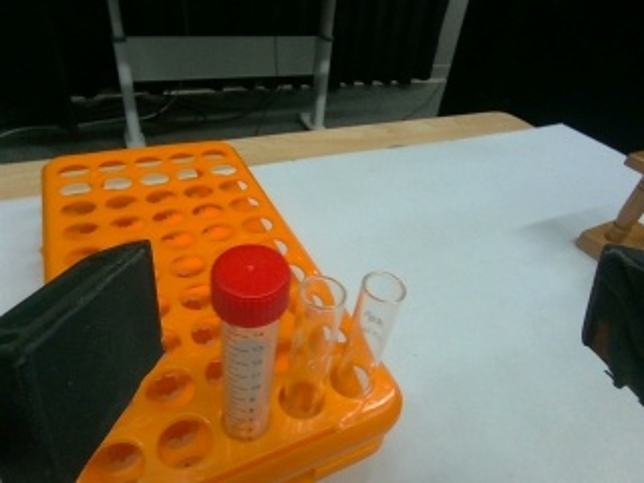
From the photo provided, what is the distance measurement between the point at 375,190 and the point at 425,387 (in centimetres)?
20.2

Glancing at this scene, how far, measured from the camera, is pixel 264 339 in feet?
0.39

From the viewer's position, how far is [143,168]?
0.29 m

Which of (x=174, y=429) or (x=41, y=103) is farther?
(x=41, y=103)

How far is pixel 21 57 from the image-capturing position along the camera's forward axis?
137.2 centimetres

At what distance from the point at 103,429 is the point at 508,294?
28.5cm

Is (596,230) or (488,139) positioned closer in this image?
(596,230)

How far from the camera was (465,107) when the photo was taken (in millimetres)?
1461

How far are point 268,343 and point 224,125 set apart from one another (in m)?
1.86

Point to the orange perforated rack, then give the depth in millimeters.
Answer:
(153, 216), 252 millimeters

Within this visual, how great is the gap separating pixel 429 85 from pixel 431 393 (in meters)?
2.60

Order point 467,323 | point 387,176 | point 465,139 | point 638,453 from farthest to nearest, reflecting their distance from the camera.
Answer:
point 465,139 → point 387,176 → point 467,323 → point 638,453

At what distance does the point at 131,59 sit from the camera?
148.7 centimetres

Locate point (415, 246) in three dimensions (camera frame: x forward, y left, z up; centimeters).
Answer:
(33.5, -7.2, -0.4)

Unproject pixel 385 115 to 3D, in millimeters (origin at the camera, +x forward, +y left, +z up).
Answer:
(2126, -310, 613)

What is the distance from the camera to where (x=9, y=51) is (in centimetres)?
137.7

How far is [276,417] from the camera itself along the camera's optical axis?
16.3 cm

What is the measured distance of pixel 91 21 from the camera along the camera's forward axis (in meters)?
1.72
